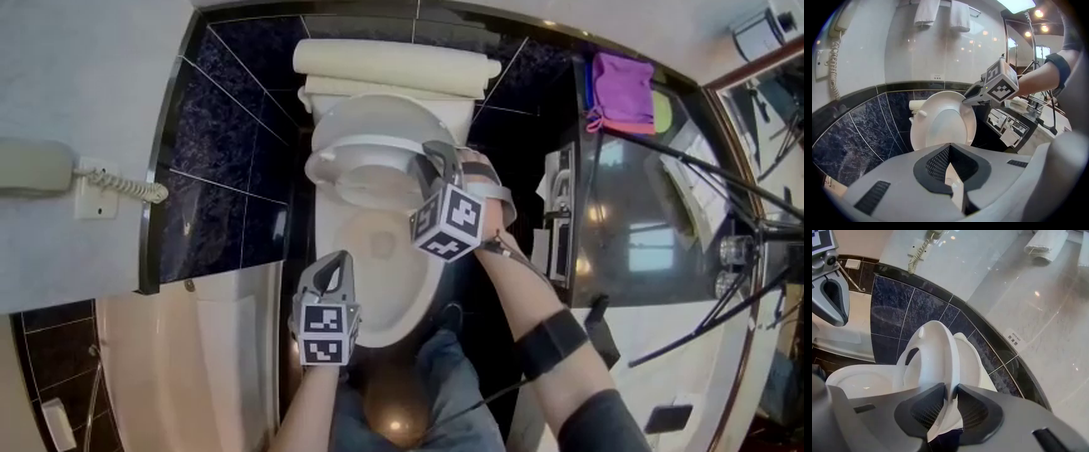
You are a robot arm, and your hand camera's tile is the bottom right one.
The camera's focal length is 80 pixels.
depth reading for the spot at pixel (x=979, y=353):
38.6 centimetres
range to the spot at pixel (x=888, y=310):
41.3 centimetres
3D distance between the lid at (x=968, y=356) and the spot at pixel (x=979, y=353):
21.0 centimetres
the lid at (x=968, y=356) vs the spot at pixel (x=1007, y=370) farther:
The spot at pixel (x=1007, y=370)
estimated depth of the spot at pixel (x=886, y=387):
34.9 centimetres
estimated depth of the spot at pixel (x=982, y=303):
41.9 centimetres
